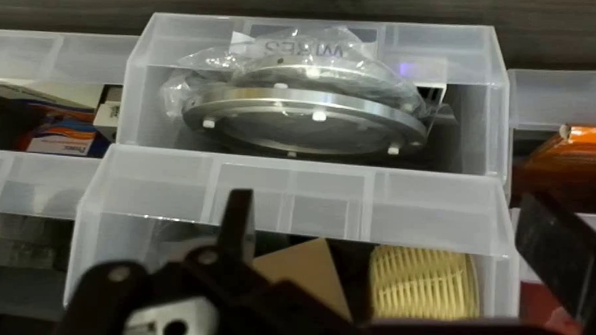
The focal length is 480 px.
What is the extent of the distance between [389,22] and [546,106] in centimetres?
13.8

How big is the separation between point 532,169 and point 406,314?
8.67 inches

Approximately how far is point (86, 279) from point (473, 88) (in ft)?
1.063

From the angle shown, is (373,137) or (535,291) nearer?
(535,291)

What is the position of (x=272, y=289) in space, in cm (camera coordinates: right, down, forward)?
(-0.5, 2.4, 9.6)

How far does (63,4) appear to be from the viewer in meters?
0.414

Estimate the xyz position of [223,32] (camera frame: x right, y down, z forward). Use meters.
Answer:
(-0.058, -0.104, 0.371)

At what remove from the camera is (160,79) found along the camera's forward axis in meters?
0.381

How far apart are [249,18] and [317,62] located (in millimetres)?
104

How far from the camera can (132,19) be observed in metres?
0.419

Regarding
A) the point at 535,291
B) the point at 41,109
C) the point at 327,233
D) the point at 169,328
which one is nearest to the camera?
the point at 169,328

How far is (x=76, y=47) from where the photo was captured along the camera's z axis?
422 mm

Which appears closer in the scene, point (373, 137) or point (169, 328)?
point (169, 328)

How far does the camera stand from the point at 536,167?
445mm

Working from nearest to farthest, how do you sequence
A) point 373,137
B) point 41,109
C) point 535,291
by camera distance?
point 535,291, point 373,137, point 41,109

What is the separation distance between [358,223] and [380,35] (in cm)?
14.8

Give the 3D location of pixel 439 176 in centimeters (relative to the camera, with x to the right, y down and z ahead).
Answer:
(8.9, 0.6, 30.6)

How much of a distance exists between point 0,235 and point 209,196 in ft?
0.824

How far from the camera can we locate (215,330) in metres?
0.117

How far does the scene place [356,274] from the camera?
0.421m

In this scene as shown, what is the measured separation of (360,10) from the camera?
0.367 meters

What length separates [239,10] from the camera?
1.265ft

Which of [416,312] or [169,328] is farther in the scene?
[416,312]
